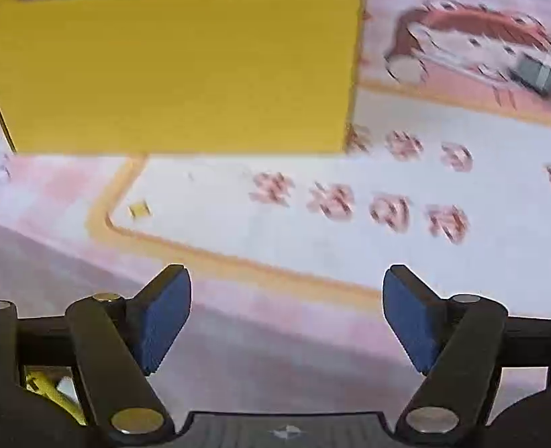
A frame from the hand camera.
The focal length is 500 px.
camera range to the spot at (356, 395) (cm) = 27
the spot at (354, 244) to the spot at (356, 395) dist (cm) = 9
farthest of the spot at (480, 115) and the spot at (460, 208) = spot at (480, 115)
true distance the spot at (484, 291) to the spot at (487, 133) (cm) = 15
